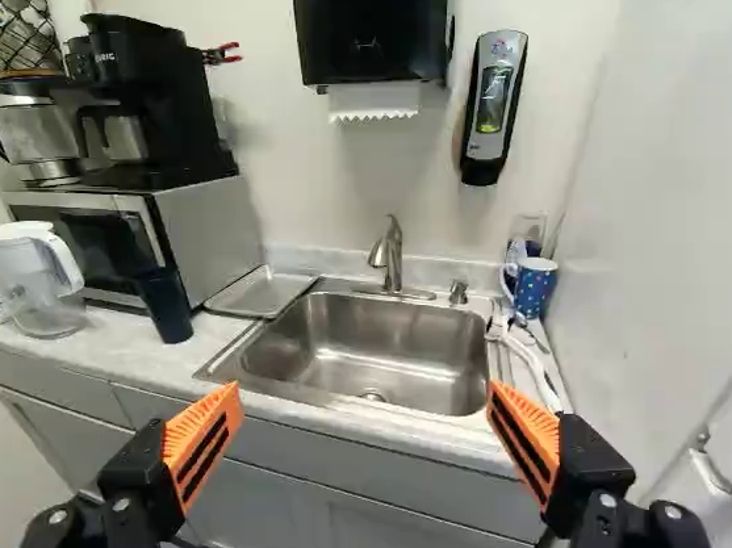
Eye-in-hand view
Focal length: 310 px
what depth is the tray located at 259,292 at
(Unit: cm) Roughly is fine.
94 cm

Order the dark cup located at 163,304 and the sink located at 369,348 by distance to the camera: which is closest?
The dark cup

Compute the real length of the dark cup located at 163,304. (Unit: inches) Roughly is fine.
7 in

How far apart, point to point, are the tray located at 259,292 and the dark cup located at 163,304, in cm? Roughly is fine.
27 cm

